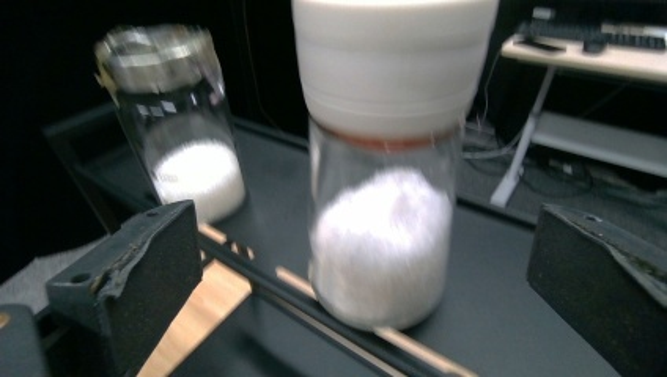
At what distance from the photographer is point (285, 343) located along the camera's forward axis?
0.428 m

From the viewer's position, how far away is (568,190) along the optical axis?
1.530 m

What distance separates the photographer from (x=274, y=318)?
454mm

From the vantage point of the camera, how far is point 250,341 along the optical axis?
43.0 cm

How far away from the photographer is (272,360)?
1.352 ft

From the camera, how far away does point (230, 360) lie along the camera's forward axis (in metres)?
0.413

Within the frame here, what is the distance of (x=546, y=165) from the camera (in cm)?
167.8

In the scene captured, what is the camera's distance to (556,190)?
5.032 ft

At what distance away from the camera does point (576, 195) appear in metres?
1.503
